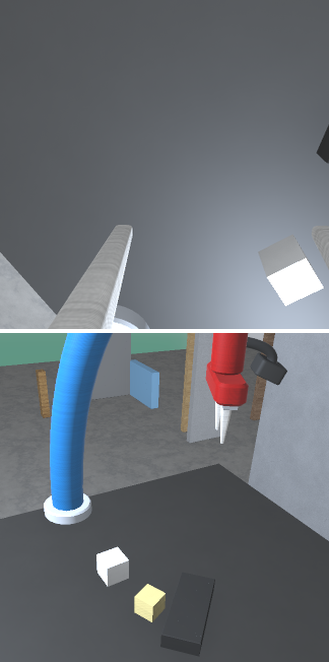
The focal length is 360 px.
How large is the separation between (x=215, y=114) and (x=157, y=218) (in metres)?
0.11

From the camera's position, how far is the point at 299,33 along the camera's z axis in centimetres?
27.3

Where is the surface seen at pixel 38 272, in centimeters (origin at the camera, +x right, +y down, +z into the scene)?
(-12.4, 10.7, 36.4)

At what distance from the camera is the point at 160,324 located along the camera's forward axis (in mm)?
384

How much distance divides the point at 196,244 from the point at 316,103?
0.17m

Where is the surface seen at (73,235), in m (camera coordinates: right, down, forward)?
(-0.086, 0.067, 0.347)

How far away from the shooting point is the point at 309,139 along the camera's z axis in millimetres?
304

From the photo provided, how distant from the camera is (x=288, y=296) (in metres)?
0.32

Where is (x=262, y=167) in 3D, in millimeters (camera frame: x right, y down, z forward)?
(87, 3, 315)

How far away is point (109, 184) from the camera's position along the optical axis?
326 mm

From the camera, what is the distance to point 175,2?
0.27 metres

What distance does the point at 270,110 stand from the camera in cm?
29.6

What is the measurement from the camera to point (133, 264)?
35.7 centimetres

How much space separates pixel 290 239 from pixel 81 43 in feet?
0.82

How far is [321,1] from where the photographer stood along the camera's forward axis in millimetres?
265
